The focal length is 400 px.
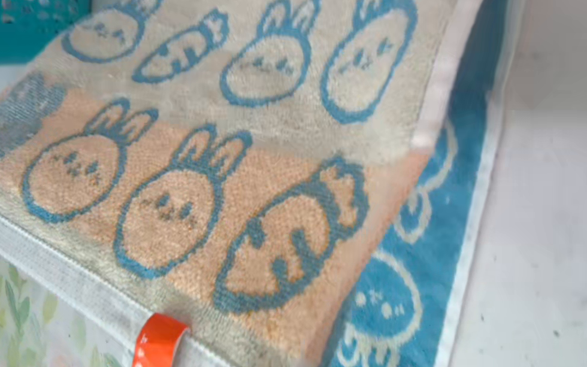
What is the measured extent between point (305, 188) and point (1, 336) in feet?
1.931

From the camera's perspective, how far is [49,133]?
211mm

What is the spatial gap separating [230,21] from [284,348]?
6.80 inches

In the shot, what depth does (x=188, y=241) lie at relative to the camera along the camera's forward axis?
14.4 centimetres

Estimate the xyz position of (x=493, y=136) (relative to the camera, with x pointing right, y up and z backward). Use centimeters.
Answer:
(8.8, 1.9, -17.7)

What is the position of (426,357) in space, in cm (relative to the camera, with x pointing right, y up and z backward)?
(6.5, -8.0, -19.8)

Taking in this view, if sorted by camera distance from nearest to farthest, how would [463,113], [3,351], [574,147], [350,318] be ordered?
[574,147] → [463,113] → [350,318] → [3,351]

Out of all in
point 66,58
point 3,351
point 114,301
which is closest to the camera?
point 114,301

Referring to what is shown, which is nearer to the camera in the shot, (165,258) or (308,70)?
(165,258)

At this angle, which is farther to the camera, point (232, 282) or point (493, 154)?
point (493, 154)

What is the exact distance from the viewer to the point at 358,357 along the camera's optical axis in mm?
218

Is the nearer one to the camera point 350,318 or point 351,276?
point 351,276

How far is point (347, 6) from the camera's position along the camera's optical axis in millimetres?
182

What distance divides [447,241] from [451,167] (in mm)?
33

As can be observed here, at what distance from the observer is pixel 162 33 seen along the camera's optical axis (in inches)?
9.42

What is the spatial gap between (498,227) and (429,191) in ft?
0.109

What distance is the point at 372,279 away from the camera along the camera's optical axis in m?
0.212

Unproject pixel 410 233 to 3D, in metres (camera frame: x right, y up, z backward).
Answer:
(0.058, -0.024, -0.200)

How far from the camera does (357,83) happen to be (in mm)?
155

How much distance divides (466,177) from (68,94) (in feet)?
0.710

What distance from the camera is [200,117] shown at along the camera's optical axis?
18.7cm

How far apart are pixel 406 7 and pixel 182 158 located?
10.8 centimetres

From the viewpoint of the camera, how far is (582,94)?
0.520 ft
